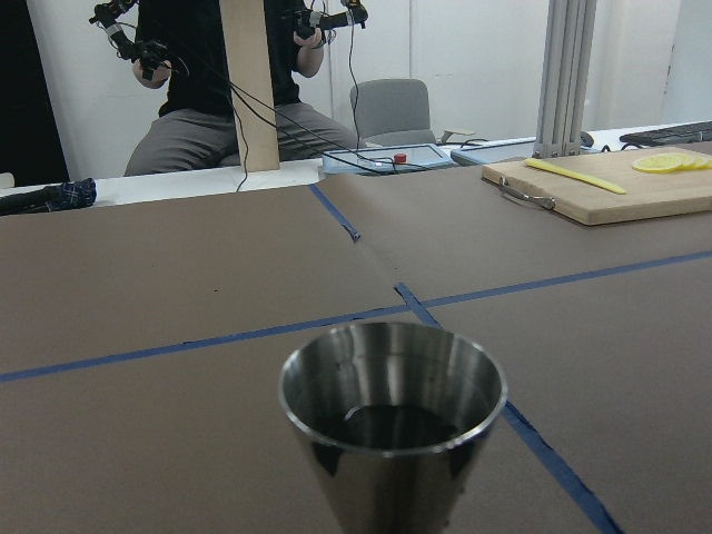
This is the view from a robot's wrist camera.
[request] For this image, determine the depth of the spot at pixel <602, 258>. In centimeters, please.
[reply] Roughly 45.8 centimeters.
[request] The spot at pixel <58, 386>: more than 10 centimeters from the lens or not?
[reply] yes
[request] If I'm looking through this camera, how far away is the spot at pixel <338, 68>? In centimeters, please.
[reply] Maybe 253.0 centimeters.
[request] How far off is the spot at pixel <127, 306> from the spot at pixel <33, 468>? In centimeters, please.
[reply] Just about 17.5 centimeters.
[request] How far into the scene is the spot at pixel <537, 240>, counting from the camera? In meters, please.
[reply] The camera is 0.504 meters from the spot at pixel <537, 240>.
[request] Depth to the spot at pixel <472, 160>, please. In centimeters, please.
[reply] It's 120.8 centimeters away.
